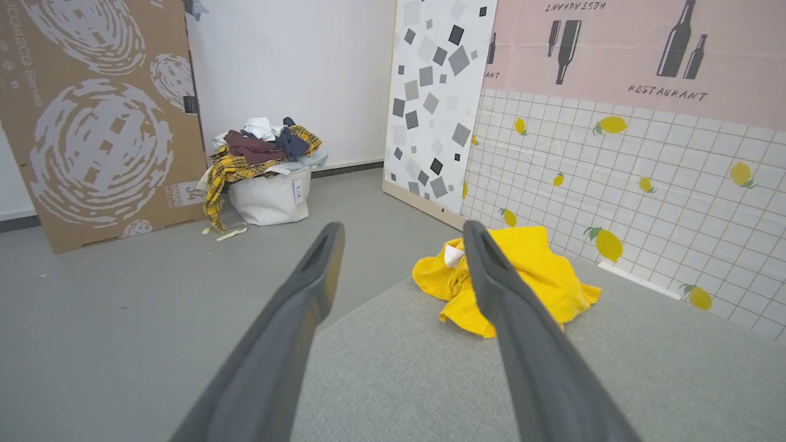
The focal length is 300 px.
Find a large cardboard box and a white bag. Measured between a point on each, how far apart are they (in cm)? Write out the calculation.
Large cardboard box: at (102, 131), depth ≈ 100.4 cm
White bag: at (268, 198), depth ≈ 129.4 cm
Offset across the image ≈ 52.6 cm
Depth offset = 129.4 − 100.4 = 29.0 cm
Straight-line distance = √(offset across the image² + depth offset²) = √(52.6² + 29.0²) = 60.1 cm
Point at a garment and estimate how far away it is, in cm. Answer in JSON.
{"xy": [544, 269], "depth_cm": 37.5}
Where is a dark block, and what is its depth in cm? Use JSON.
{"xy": [457, 32], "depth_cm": 117.6}
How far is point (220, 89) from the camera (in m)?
1.385
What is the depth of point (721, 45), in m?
0.667
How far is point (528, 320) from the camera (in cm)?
7.2
